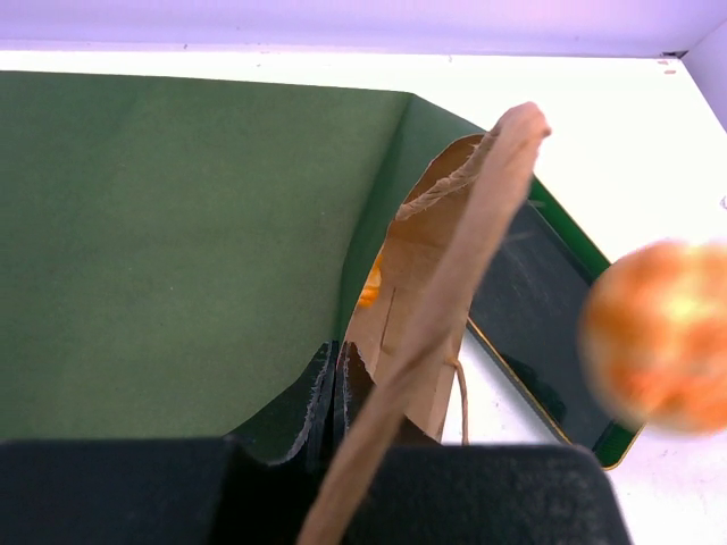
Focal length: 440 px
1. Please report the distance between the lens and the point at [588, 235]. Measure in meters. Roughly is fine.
0.49m
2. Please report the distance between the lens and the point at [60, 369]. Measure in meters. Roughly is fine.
0.18m
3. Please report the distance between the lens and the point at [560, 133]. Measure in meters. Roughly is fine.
0.54m
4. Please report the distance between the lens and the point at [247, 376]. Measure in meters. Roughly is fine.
0.18m
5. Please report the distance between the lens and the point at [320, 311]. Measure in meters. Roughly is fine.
0.18m
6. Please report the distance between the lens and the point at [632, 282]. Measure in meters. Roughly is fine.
0.18m
